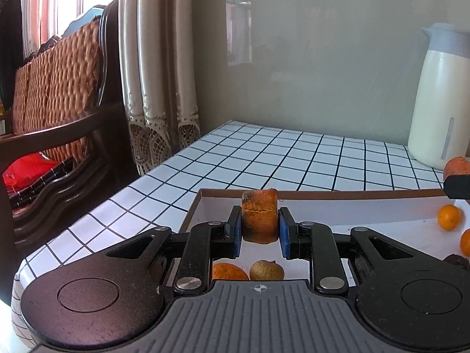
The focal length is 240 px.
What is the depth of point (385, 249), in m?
0.080
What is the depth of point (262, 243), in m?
0.136
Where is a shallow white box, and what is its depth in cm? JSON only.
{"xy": [391, 208], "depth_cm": 25.2}
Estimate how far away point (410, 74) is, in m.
0.439
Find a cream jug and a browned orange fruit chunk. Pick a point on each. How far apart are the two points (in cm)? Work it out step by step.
Cream jug: at (447, 98), depth ~ 32.9 cm
Browned orange fruit chunk: at (260, 215), depth ~ 13.6 cm
Gap in the image plane ~ 35.3 cm
Depth gap = 32.9 - 13.6 = 19.3 cm
Total distance = sqrt(gap in the image plane**2 + depth gap**2) = sqrt(35.3**2 + 19.3**2) = 40.2 cm
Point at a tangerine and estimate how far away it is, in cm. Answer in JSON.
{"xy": [228, 272], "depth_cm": 17.3}
